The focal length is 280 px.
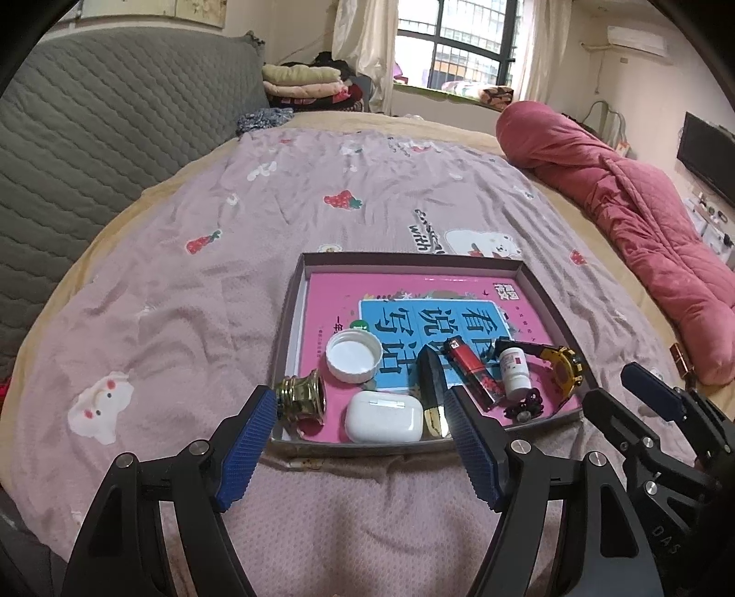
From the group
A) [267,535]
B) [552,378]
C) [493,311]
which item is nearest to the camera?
[267,535]

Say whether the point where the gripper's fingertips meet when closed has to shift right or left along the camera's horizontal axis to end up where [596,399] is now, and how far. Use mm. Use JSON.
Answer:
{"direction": "right", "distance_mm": 124}

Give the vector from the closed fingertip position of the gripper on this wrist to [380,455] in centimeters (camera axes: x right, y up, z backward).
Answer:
(1.4, -7.3, -6.8)

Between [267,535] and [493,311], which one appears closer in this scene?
[267,535]

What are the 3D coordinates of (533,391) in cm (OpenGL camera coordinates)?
(15.1, -6.8, -21.3)

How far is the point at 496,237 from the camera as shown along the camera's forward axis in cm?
46.8

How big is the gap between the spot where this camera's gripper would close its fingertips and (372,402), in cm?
8.6

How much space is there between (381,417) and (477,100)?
3184mm

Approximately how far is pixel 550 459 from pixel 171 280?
40.1 cm

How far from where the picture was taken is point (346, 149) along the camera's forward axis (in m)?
0.691

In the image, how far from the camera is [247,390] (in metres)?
0.230

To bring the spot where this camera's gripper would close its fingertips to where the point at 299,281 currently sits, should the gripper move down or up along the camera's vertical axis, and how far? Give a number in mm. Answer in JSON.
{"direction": "up", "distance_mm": 72}

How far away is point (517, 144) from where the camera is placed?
800 mm

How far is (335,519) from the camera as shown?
0.166m

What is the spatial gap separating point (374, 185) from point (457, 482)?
1.777ft

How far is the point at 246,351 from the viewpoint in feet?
0.854

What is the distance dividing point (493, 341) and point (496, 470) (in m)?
0.243

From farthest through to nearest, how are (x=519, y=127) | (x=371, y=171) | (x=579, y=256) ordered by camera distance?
(x=519, y=127), (x=371, y=171), (x=579, y=256)

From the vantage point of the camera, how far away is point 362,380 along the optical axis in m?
0.242

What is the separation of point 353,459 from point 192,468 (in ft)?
0.511

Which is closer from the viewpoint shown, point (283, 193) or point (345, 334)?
point (345, 334)

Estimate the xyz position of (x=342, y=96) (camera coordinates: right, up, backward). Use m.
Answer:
(-0.134, 1.391, -1.413)

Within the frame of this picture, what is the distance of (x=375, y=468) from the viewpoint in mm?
197

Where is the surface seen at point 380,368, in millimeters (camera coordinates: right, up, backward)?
(16, -50, -257)

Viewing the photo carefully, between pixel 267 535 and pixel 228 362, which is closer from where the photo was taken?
pixel 267 535

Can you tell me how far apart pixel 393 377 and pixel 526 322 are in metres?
0.188

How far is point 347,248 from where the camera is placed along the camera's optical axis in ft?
1.320
